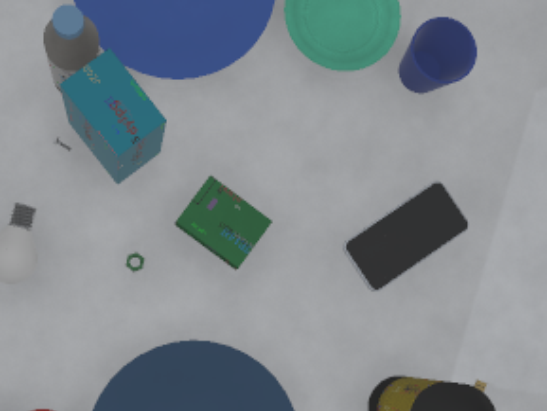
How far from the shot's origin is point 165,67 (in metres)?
1.026

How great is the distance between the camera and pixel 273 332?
1.014 meters

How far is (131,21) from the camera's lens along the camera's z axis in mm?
1037

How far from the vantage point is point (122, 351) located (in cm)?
98.1

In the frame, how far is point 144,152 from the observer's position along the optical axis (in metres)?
0.947

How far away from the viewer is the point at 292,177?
3.432 feet

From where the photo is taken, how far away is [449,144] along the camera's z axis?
3.562ft

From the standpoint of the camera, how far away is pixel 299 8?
106.8cm
